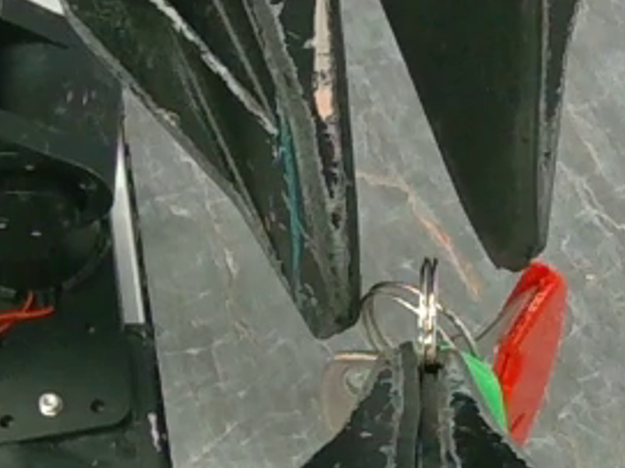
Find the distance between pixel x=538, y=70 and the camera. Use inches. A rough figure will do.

Approximately 6 inches.

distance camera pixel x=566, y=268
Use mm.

It's about 527 millimetres away.

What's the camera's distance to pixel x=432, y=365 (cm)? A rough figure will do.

About 13 centimetres.

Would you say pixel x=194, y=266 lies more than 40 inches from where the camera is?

Nope

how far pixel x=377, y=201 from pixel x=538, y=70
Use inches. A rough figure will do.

approx 15 inches

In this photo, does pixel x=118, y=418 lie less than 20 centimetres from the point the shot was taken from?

Nope

